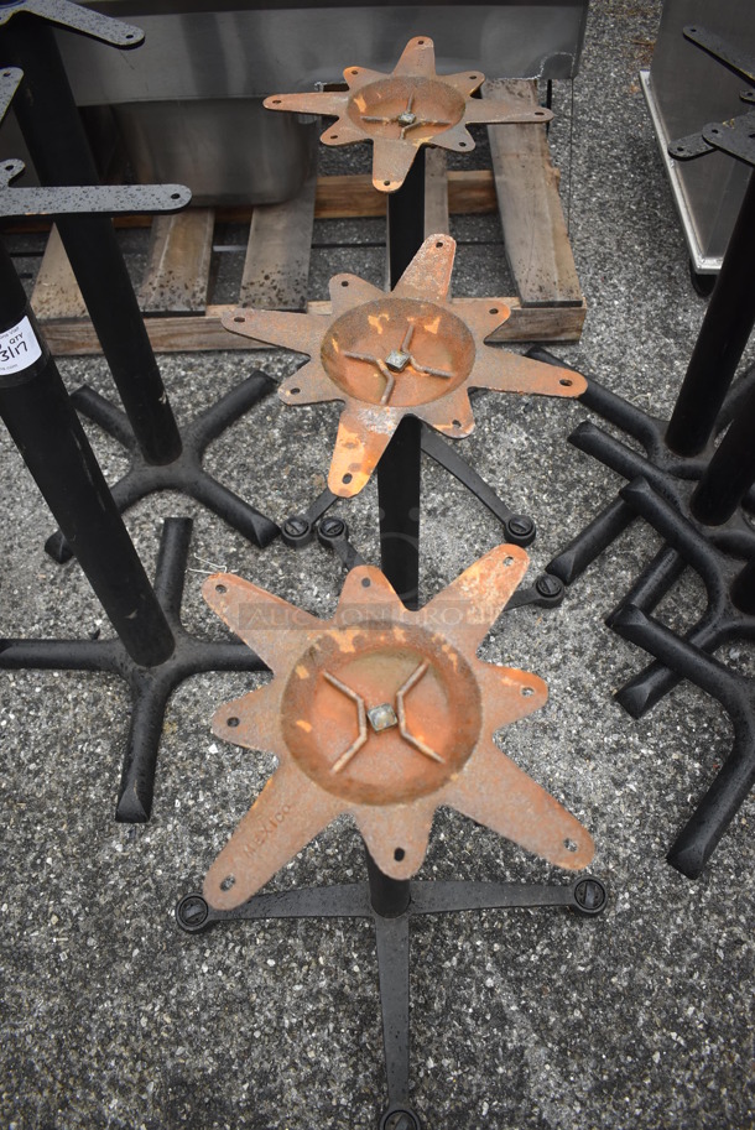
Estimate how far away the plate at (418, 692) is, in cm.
67.9
